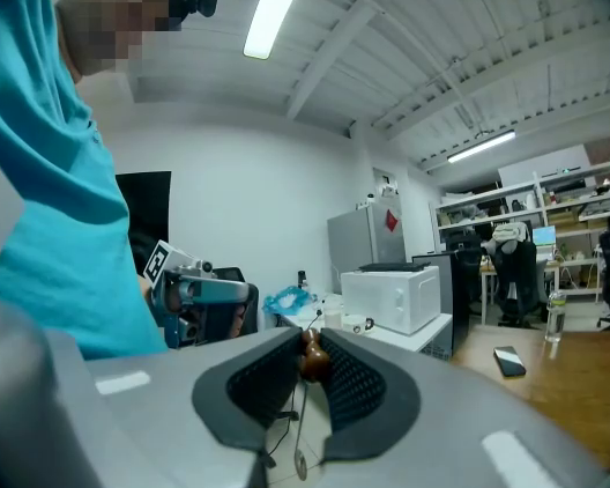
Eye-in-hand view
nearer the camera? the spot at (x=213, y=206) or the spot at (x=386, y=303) spot at (x=386, y=303)
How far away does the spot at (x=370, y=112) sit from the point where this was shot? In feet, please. 7
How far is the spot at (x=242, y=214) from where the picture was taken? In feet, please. 5
